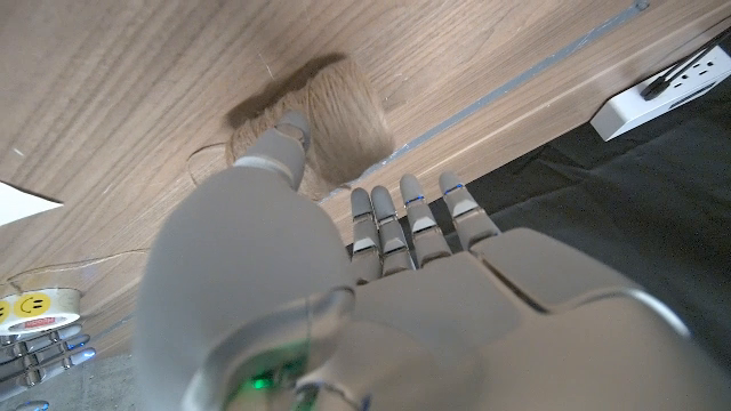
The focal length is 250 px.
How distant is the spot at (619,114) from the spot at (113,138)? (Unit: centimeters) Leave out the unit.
63.0

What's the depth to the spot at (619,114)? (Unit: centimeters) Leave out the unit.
40.4

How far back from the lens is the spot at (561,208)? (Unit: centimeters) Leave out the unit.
46.3

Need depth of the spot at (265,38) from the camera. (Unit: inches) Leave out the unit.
5.9

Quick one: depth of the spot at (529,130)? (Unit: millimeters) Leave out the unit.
411

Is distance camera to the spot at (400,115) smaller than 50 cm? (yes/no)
yes

